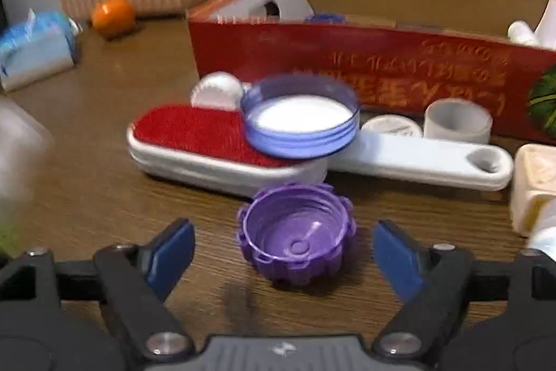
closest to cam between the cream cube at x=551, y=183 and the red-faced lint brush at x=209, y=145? cream cube
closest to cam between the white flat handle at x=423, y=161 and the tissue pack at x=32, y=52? white flat handle
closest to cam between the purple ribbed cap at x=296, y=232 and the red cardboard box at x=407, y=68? purple ribbed cap
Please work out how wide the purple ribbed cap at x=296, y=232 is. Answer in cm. 5.3
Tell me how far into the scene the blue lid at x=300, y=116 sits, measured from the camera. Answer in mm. 221
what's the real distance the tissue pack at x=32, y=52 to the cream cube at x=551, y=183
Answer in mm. 533
